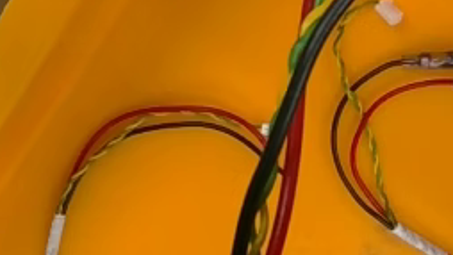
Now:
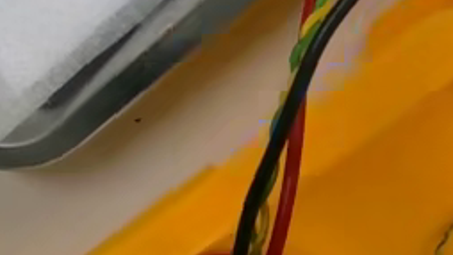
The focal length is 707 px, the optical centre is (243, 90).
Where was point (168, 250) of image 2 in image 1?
[12, 66]
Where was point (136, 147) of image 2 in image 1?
hidden
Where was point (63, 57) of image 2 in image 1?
out of view
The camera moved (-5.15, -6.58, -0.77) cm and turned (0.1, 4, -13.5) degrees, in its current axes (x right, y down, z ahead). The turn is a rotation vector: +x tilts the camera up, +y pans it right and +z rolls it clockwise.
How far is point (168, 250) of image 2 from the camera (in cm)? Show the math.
Same point in image 1: (12, 66)
Lens distortion: small
With the camera's turn undone = (12, 66) rotated by (-0.1, -4, 13.5) degrees = (-31, 6)
Shift in y = 6 - 250 = -244 px
Pixels from centre = 6 - 90 = -84 px
Depth = (focal length × move down - pixels from centre × move ahead) / shift = (707 × (-6.58) - (-84) × (-0.77)) / (-244) = (-4652.06 - 64.68) / (-244) = -4716.74 / (-244) = 19.3 cm
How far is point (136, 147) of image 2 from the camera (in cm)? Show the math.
Same point in image 1: hidden, so can't triangulate
Depth ≈ 25.9 cm
